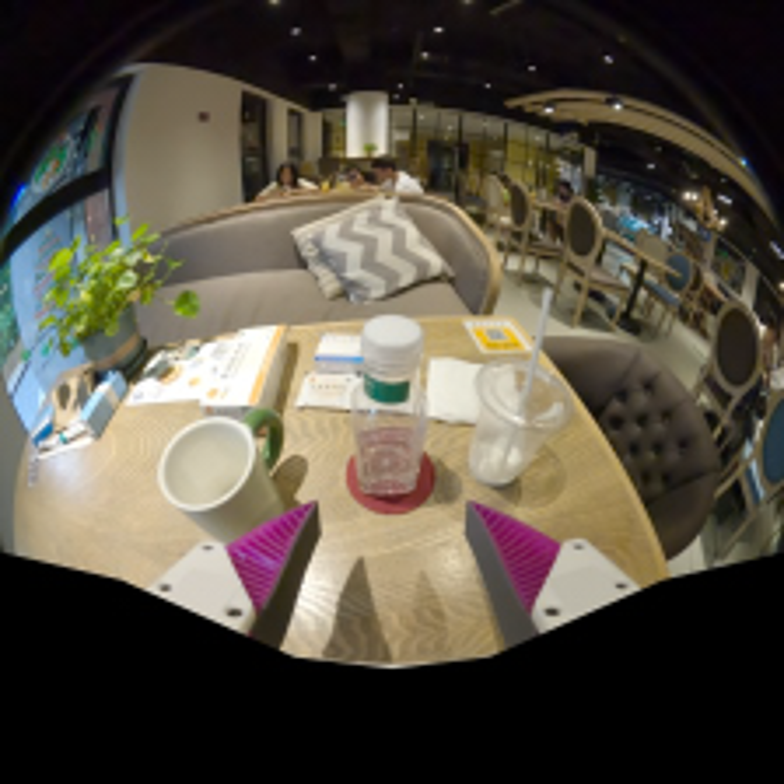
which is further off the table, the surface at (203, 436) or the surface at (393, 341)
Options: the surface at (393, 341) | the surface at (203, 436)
the surface at (393, 341)
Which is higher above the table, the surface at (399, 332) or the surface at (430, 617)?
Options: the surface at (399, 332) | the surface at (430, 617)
the surface at (399, 332)
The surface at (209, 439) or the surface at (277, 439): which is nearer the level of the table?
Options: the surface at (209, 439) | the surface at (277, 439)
the surface at (277, 439)
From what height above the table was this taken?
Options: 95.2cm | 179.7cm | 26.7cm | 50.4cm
26.7cm
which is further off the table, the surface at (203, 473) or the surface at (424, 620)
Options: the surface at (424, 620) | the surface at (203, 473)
the surface at (203, 473)
